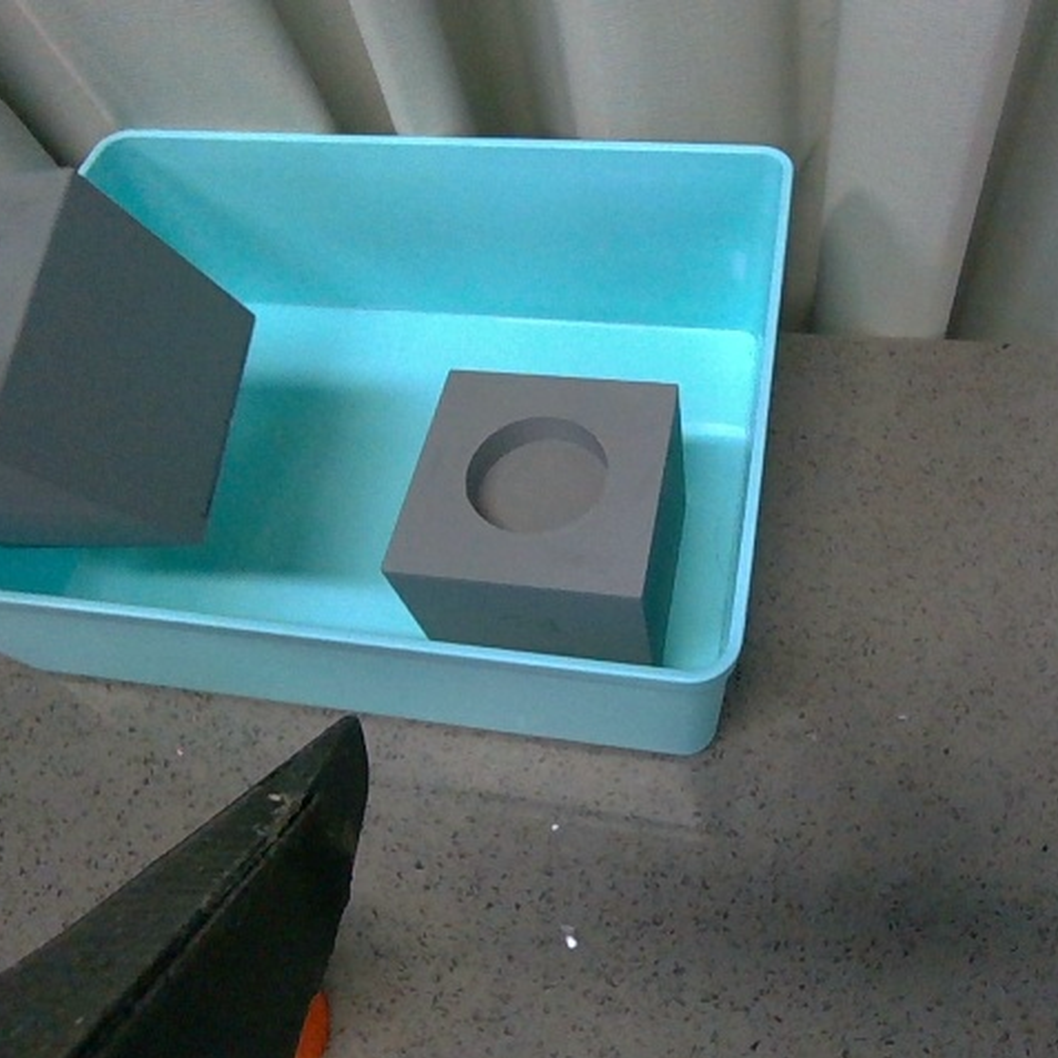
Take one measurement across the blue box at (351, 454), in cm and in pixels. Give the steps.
Actual size ≈ 24.5 cm
Opposite edges: (321, 705), (390, 137)
Apparent size = √((390 - 321)² + (705 - 137)²) = 572 px
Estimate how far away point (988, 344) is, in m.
0.431
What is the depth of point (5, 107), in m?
0.407
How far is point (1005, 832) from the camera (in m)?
0.313
